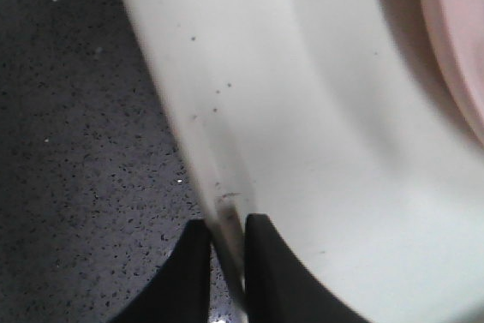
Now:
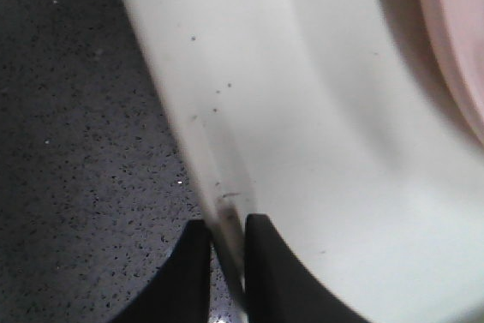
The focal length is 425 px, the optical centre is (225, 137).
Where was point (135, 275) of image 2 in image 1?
[135, 274]
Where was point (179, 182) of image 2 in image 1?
[179, 181]
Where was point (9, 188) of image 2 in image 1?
[9, 187]
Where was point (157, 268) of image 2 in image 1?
[157, 267]
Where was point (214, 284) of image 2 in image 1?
[214, 283]
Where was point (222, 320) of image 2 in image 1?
[222, 319]
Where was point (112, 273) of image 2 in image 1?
[112, 272]
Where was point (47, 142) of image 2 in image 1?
[47, 141]
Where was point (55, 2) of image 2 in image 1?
[54, 0]
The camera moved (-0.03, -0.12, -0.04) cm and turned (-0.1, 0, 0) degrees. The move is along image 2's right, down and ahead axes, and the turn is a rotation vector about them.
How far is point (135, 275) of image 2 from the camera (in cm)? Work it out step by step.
Same point in image 1: (135, 274)
Lens distortion: small
Without the rotation = (135, 274) rotated by (0.1, 0, 0) degrees = (135, 273)
Parallax in y = 273 - 275 = -2 px, too small to triangulate
Depth by eye ≈ 24.7 cm
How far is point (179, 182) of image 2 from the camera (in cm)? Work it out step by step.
Same point in image 1: (179, 181)
Lens distortion: small
Without the rotation = (179, 181) rotated by (0.1, 0, 0) degrees = (179, 180)
Parallax in y = 180 - 182 = -2 px, too small to triangulate
Depth by eye ≈ 25.5 cm
